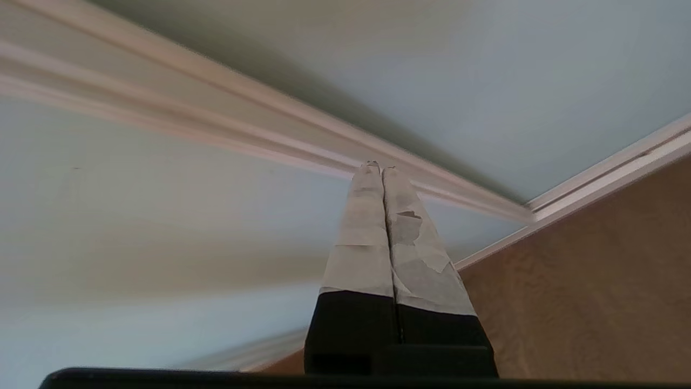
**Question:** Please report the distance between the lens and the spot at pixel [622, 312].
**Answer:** 71.6 cm

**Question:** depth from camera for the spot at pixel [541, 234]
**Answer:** 81.0 cm

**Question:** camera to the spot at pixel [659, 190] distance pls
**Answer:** 71.1 cm

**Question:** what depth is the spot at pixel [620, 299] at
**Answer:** 72.1 cm

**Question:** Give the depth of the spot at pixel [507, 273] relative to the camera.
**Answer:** 83.9 cm

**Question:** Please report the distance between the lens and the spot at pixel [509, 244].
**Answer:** 81.7 cm

